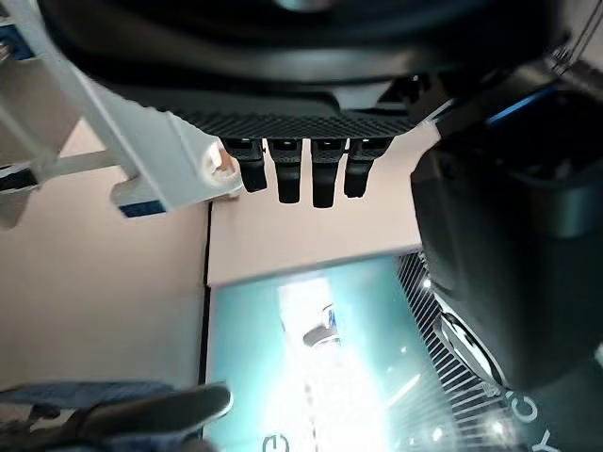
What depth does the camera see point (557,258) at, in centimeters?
6
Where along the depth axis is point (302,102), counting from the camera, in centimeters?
6
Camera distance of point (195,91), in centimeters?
6
